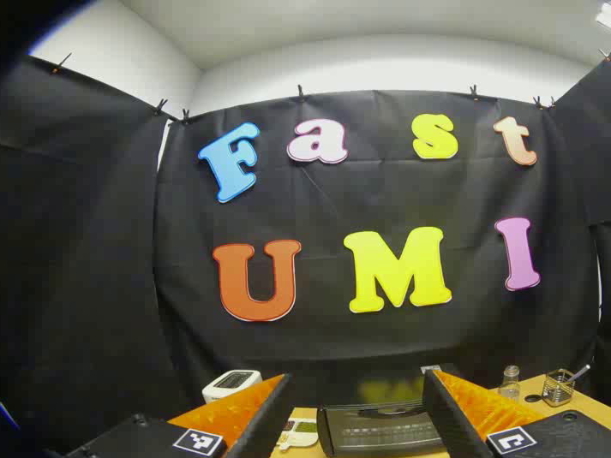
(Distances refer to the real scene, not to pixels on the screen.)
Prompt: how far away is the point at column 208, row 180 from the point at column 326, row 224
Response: 51.8 centimeters

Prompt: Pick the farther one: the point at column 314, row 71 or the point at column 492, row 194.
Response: the point at column 314, row 71

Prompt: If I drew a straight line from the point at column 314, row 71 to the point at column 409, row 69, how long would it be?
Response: 56.7 centimeters

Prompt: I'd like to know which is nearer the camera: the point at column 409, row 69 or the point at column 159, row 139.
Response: the point at column 159, row 139

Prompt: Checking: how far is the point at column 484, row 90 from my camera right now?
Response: 101.2 centimeters

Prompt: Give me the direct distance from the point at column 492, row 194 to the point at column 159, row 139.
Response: 135.3 centimeters

